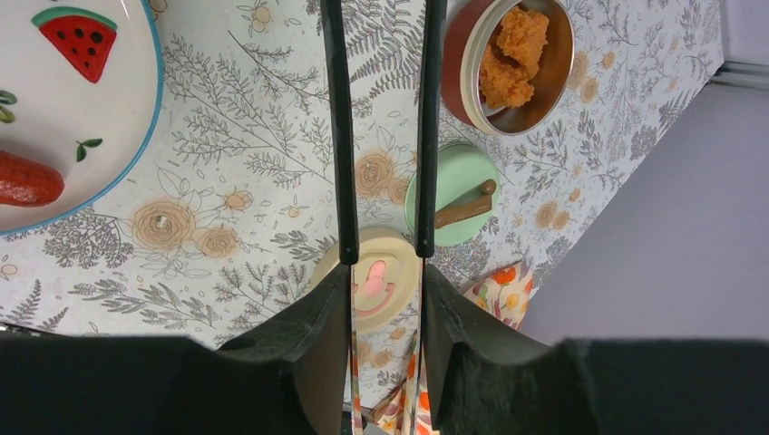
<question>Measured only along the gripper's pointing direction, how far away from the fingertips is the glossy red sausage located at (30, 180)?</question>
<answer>7 cm.</answer>
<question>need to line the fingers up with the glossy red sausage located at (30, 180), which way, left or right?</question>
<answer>Left.</answer>
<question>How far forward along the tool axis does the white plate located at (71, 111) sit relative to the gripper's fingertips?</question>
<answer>11 cm.</answer>
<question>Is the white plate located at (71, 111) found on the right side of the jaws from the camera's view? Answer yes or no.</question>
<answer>No.</answer>
